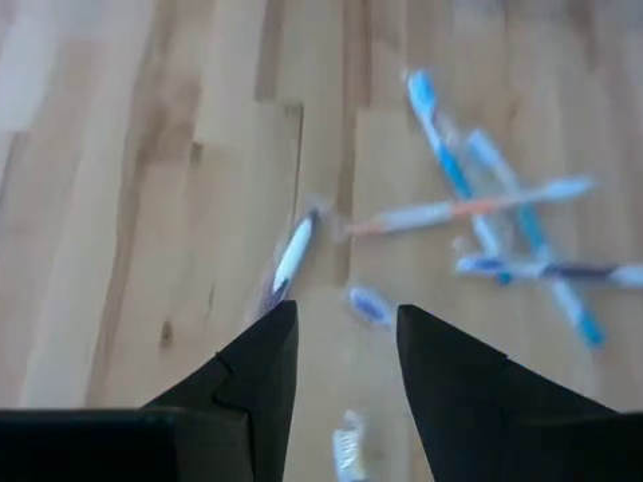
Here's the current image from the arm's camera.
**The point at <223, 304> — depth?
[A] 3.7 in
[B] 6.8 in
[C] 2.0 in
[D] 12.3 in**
[D]

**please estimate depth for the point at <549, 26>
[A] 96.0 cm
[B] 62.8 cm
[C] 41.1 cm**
[C]

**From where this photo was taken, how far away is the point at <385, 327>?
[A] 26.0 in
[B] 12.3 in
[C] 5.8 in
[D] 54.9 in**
[B]

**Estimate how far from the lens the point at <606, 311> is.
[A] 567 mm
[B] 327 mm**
[B]

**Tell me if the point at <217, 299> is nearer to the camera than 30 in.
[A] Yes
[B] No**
[A]

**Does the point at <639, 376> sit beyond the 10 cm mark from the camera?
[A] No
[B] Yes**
[B]

